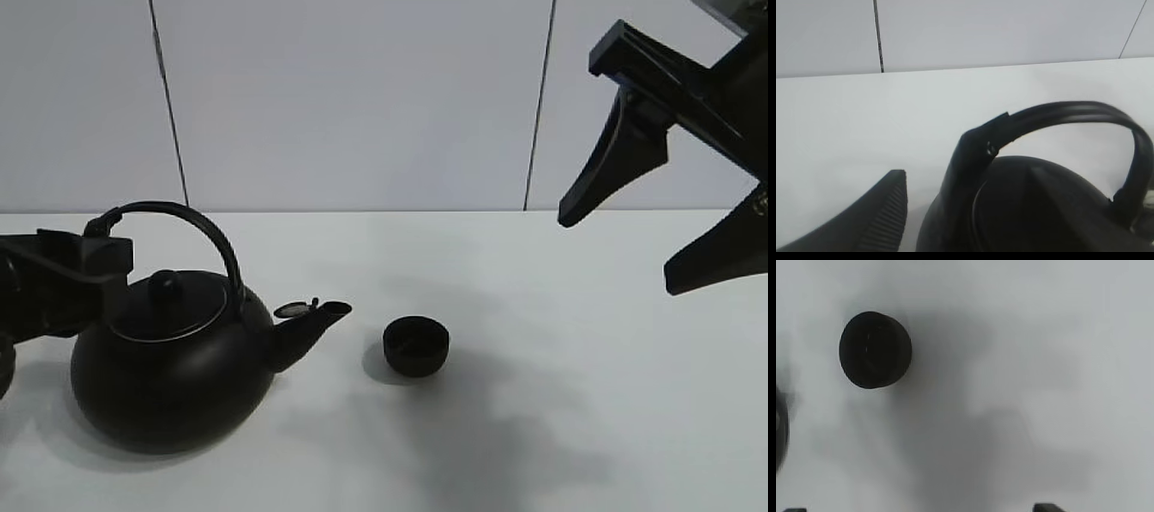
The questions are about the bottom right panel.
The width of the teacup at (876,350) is 49 mm.
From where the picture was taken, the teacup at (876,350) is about 295 mm away.
